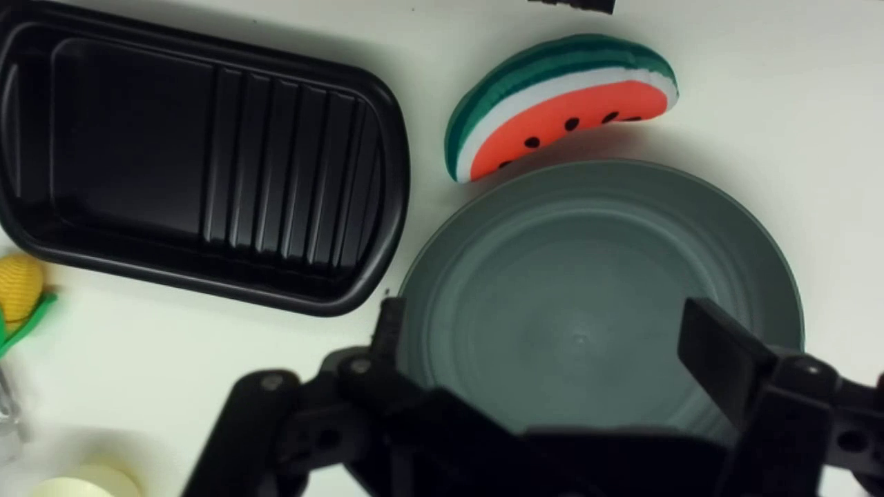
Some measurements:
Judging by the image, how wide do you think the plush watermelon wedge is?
48 mm
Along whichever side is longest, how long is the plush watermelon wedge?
121 mm
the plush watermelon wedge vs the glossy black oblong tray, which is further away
The glossy black oblong tray
